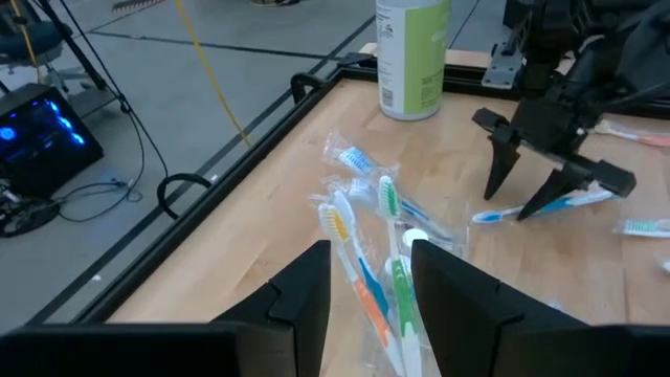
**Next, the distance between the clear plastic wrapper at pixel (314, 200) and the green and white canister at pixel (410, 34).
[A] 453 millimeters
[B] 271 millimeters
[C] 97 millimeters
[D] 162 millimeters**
B

